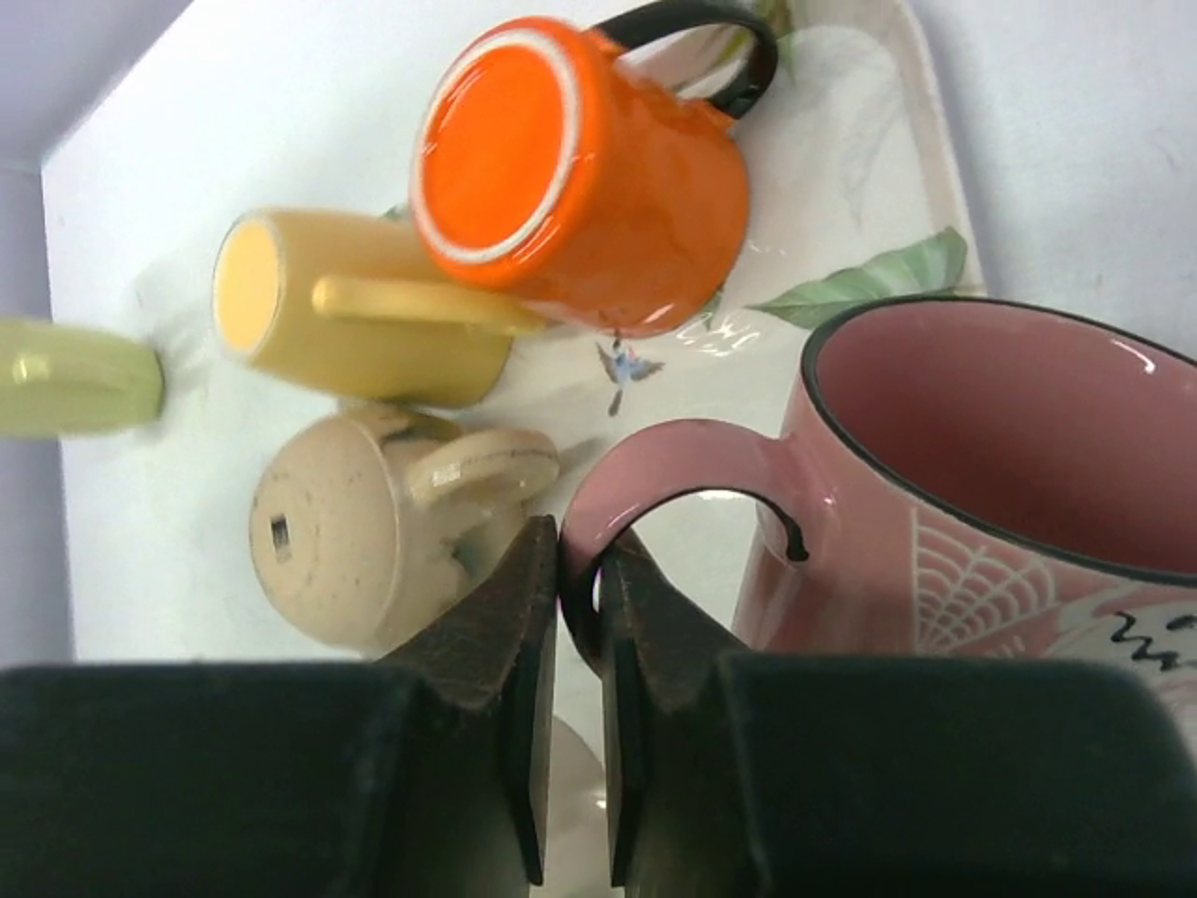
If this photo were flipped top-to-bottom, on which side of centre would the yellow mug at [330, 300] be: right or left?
Left.
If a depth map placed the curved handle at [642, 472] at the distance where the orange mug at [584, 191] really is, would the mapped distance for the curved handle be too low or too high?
Too high.
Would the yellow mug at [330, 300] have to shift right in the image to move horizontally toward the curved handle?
Yes.
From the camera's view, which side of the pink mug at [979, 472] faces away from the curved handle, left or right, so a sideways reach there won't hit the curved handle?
Right.
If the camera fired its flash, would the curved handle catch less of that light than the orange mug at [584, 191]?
No.
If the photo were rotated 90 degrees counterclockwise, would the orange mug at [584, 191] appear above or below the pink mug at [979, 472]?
Below.
